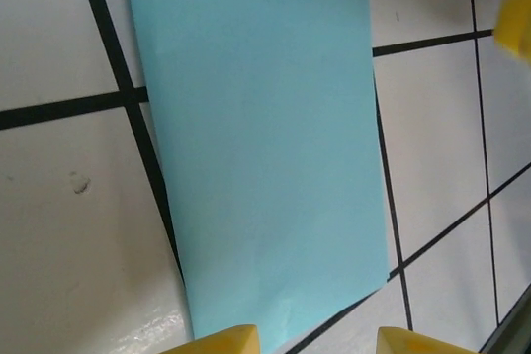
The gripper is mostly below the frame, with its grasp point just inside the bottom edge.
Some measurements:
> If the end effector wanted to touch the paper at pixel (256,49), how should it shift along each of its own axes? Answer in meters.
Shift 0.019 meters to the left, 0.061 meters up and 0.066 meters forward.
